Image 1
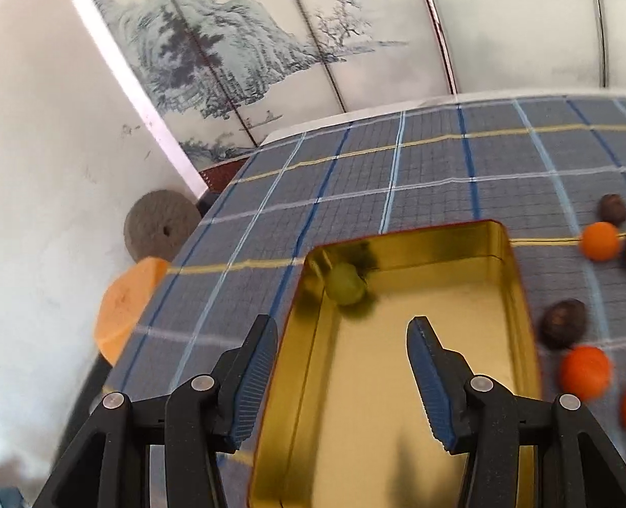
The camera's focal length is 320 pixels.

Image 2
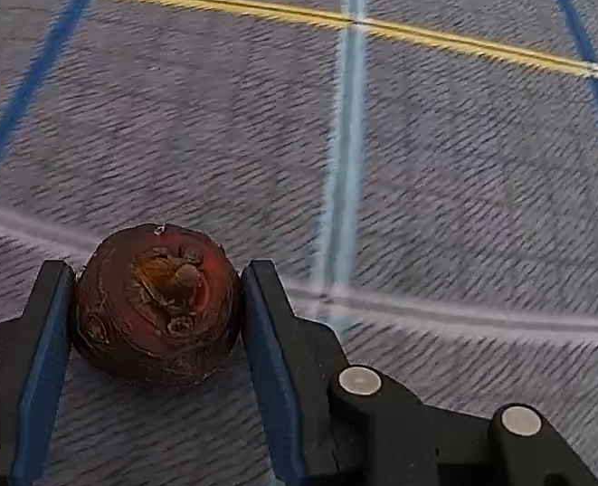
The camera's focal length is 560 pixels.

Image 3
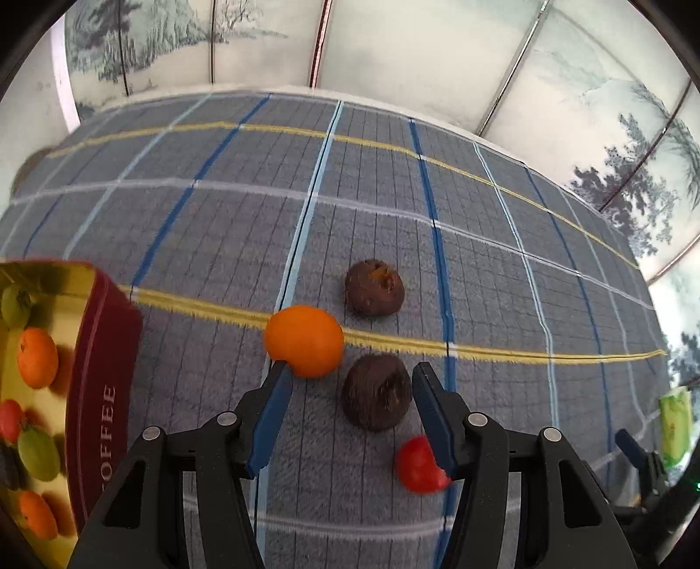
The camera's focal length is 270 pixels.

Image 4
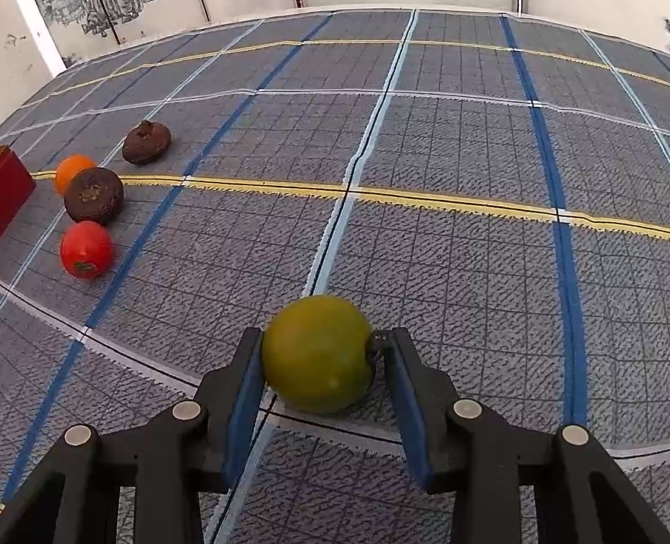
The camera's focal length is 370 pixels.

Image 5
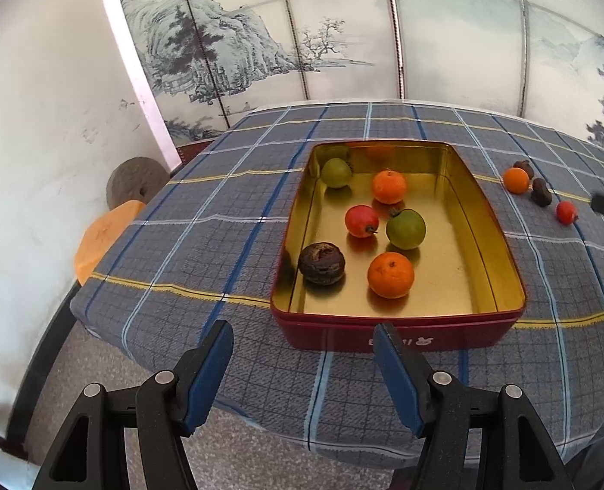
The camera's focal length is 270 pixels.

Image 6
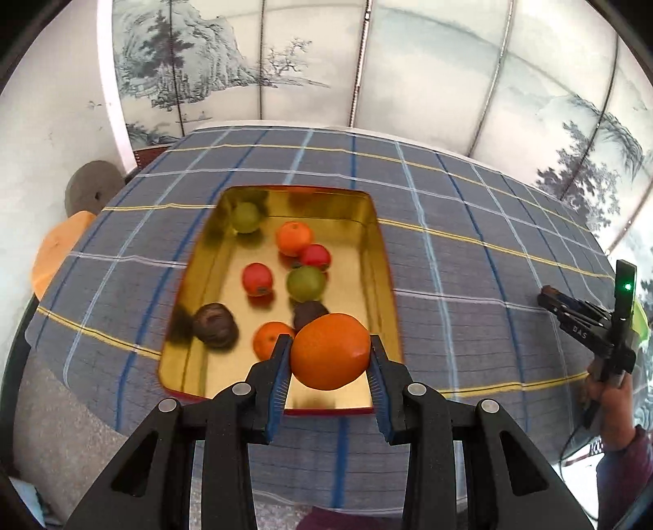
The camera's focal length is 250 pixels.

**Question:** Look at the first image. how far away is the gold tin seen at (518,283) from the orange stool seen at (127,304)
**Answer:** Looks like 0.964 m.

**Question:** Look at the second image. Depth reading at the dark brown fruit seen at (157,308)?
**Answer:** It's 0.107 m away.

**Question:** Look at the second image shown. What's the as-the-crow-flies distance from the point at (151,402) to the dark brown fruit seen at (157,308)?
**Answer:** 0.029 m

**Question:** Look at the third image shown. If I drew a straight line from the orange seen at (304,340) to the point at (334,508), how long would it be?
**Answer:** About 0.089 m, straight-line.

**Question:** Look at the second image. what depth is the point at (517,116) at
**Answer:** 0.184 m.

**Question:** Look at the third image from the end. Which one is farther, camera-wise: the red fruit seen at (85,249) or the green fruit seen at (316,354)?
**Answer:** The red fruit.

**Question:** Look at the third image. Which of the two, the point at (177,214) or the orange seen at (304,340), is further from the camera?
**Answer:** The point at (177,214) sits farther back.

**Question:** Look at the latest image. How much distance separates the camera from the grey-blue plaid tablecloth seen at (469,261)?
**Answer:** Looks like 0.303 m.

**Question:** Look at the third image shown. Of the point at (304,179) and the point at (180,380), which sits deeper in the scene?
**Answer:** My answer is the point at (304,179).

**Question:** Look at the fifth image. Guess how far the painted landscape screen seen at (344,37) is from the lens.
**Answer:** 0.803 m, roughly.

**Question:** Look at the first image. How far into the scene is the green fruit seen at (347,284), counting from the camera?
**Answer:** Maybe 0.280 m.

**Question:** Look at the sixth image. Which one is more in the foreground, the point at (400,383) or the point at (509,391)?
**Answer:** The point at (400,383), it seems.

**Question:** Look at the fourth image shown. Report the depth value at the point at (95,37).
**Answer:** Depth: 1.122 m.

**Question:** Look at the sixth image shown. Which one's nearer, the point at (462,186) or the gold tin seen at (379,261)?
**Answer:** Should be the gold tin seen at (379,261).

